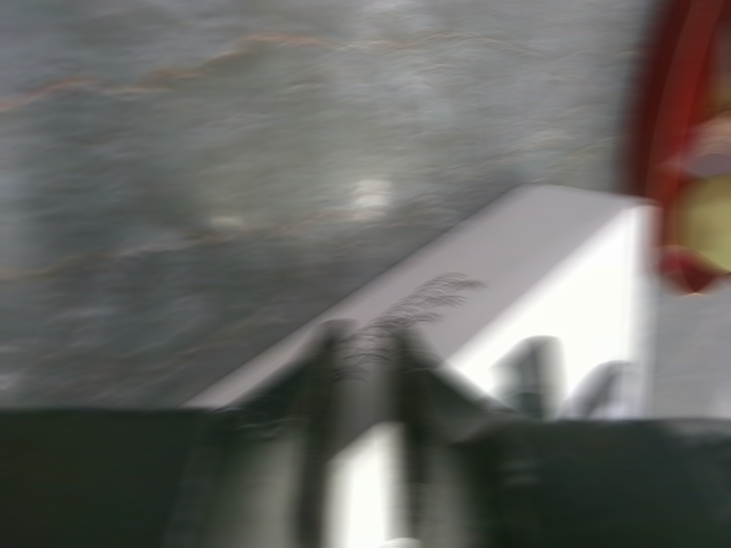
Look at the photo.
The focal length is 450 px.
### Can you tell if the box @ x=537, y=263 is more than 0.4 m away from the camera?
no

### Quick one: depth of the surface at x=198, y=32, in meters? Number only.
0.129

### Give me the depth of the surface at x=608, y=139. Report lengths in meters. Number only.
0.274

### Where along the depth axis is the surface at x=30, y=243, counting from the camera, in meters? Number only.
0.121

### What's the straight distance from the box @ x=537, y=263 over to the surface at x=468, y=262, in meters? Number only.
0.028

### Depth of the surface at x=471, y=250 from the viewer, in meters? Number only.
0.198

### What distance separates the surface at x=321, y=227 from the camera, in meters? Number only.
0.173

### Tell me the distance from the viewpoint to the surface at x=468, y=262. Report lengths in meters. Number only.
0.191

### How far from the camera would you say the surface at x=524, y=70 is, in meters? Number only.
0.213

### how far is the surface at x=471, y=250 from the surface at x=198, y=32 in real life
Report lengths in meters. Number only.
0.131

